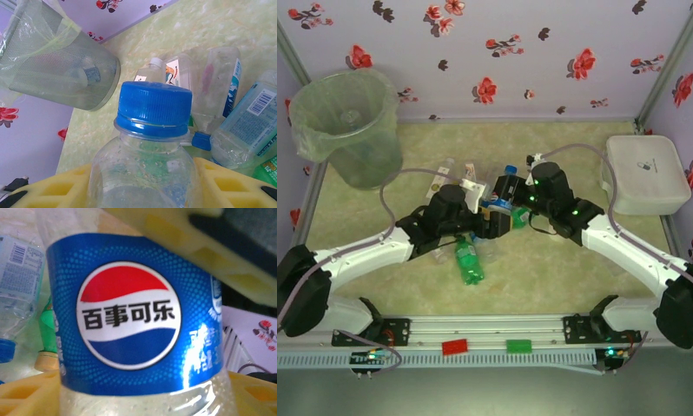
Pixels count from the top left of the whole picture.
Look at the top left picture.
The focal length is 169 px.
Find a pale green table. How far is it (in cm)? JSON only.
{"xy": [208, 26], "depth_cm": 36.2}
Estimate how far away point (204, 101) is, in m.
0.259
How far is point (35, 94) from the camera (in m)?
0.437
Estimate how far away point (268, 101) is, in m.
0.197
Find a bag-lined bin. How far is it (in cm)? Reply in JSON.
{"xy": [56, 65], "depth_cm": 39.6}
